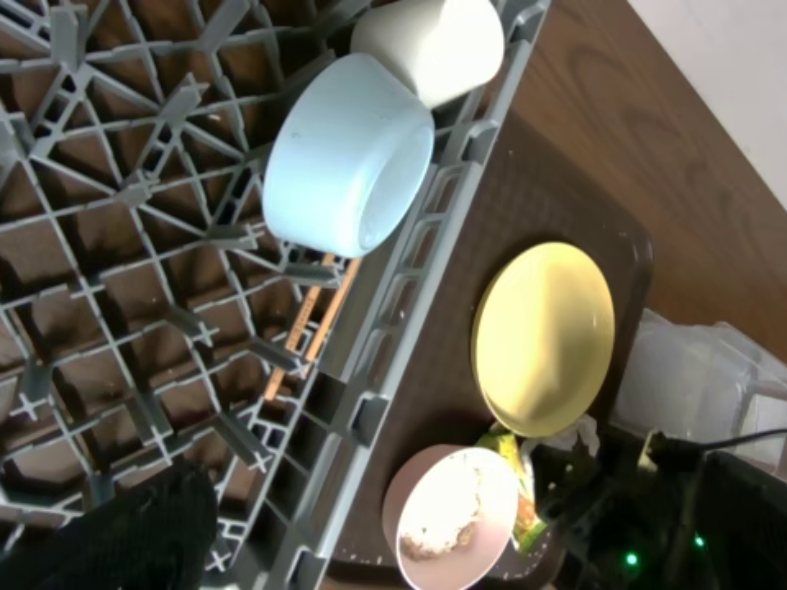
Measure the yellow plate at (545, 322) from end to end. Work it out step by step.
Real size: about 18.0 cm
Opposite edges: (543, 245), (543, 435)
Apparent size = 435 - 245 = 190 px
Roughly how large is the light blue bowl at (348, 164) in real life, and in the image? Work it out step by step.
Real size: about 10.1 cm
Opposite edges: (307, 244), (391, 76)
Apparent size = sqrt((391 - 307)^2 + (244 - 76)^2) = 188 px
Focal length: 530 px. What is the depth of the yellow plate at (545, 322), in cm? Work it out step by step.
Depth = focal length * real size / apparent size = 530 * 18.0 / 190 = 50.2 cm
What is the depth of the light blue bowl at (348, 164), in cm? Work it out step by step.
Depth = focal length * real size / apparent size = 530 * 10.1 / 188 = 28.5 cm
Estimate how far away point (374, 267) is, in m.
0.374
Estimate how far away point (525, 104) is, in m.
0.490
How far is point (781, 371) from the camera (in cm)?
65.5
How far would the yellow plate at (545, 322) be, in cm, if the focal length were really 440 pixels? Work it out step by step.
Depth = focal length * real size / apparent size = 440 * 18.0 / 190 = 41.7 cm
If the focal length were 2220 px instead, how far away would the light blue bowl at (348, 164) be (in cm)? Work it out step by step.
Depth = focal length * real size / apparent size = 2220 * 10.1 / 188 = 119.3 cm
